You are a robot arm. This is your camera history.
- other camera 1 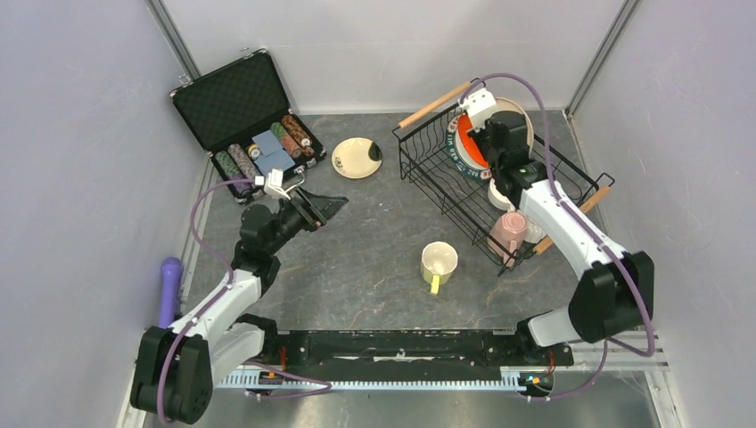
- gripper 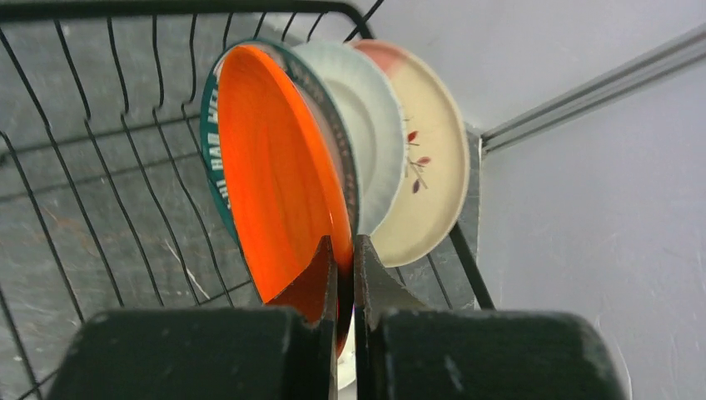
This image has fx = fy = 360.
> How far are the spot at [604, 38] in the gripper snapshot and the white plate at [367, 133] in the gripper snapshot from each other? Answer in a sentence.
The vector from the spot at [604, 38] in the gripper snapshot to the white plate at [367, 133] in the gripper snapshot has a length of 0.346 meters.
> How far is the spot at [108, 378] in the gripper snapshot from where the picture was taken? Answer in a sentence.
The spot at [108, 378] in the gripper snapshot is at a depth of 0.030 meters.
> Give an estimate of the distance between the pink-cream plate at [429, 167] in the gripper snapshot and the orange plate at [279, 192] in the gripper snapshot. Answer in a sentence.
The 3D distance between the pink-cream plate at [429, 167] in the gripper snapshot and the orange plate at [279, 192] in the gripper snapshot comes to 0.150 meters.
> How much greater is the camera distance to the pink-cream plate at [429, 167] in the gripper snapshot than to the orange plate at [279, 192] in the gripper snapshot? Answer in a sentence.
Measured from the camera, the pink-cream plate at [429, 167] in the gripper snapshot sits behind the orange plate at [279, 192] in the gripper snapshot by 0.105 meters.
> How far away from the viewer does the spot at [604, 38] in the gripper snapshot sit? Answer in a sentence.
The depth of the spot at [604, 38] in the gripper snapshot is 0.423 meters.
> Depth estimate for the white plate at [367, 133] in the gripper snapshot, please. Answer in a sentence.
The z-distance from the camera to the white plate at [367, 133] in the gripper snapshot is 0.289 meters.
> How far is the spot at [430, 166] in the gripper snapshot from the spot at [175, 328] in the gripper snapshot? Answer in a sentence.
The distance separating the spot at [430, 166] in the gripper snapshot and the spot at [175, 328] in the gripper snapshot is roughly 0.283 meters.
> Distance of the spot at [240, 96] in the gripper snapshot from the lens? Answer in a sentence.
The range from the camera to the spot at [240, 96] in the gripper snapshot is 0.185 meters.
